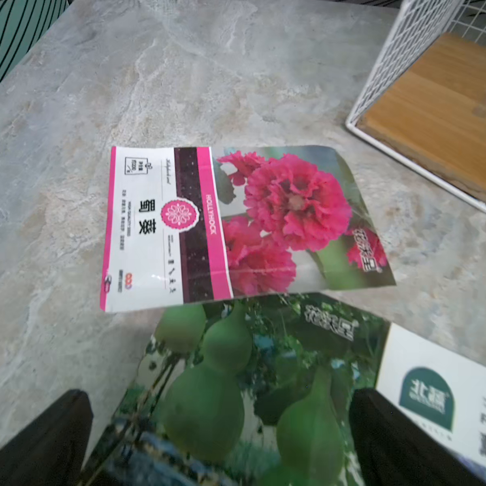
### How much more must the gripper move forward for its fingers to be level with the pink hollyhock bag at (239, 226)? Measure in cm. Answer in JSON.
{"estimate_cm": 10.2}

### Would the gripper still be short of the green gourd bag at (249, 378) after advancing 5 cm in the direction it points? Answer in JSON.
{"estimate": false}

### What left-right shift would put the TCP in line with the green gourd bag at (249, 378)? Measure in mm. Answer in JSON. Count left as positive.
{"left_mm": -14}

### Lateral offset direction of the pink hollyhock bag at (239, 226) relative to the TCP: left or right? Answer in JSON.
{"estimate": "right"}

